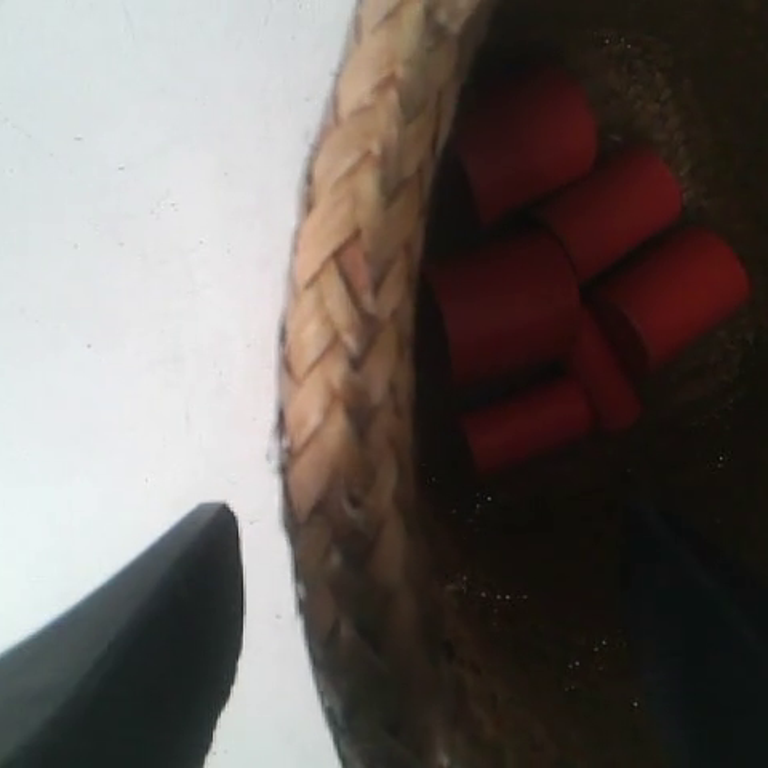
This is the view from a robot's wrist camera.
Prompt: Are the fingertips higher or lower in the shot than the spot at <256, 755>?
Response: higher

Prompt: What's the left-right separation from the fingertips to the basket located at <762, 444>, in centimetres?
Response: 13.8 cm to the right

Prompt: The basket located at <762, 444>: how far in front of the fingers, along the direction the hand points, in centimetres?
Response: 18.9 cm

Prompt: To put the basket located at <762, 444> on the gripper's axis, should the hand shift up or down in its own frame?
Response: down

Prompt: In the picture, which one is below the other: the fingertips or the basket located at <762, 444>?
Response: the fingertips

